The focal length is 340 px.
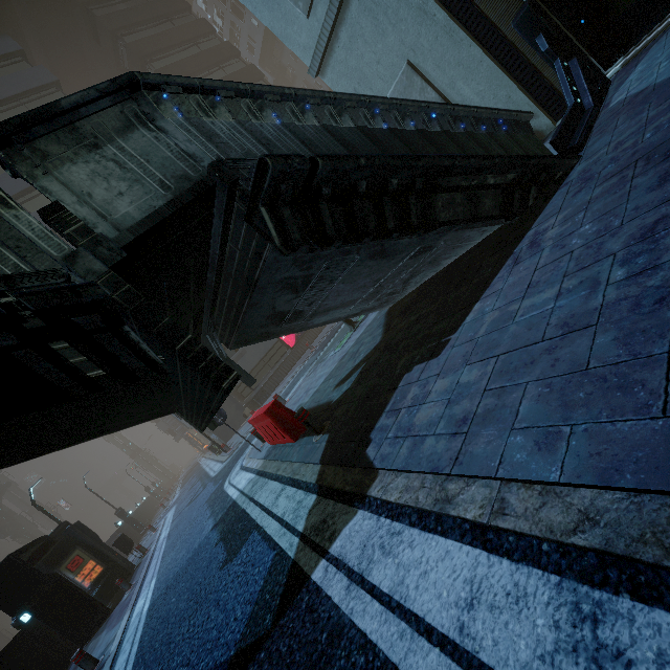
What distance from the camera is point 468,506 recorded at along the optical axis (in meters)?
2.13

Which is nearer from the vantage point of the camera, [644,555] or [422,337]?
[644,555]

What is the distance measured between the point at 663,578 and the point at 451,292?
181 inches

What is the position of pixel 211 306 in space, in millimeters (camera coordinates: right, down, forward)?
(-2038, -477, 5551)

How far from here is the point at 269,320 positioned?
6195 millimetres

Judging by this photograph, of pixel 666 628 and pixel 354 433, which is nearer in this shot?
pixel 666 628

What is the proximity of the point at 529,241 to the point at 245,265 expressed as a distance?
365 cm

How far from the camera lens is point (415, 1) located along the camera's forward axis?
7.72 meters

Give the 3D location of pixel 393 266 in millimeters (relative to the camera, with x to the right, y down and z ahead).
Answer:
(1006, -1187, 5801)

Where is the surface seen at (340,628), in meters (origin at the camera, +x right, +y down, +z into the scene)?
(0.04, 2.04, 2.32)

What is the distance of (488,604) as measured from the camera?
164 cm

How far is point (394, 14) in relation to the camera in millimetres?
8094

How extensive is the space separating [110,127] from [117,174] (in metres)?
0.45

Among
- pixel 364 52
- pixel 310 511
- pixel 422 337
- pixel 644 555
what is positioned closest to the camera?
pixel 644 555

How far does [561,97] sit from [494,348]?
311 inches

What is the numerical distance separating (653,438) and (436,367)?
243cm

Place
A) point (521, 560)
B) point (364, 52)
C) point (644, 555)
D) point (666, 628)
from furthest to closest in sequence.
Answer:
point (364, 52) > point (521, 560) > point (644, 555) > point (666, 628)

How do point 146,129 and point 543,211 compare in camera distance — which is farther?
point 543,211

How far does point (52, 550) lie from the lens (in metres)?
14.1

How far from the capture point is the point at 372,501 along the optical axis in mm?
3172

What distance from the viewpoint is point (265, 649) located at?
113 inches

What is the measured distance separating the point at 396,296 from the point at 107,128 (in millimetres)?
6411

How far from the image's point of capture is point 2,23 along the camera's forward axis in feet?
85.1
